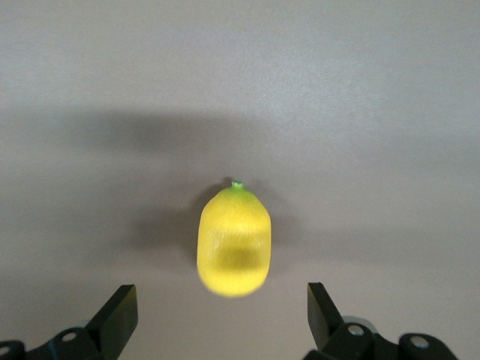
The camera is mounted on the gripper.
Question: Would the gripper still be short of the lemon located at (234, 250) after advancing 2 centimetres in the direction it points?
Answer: yes

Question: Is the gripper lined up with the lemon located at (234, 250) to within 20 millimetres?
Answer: yes

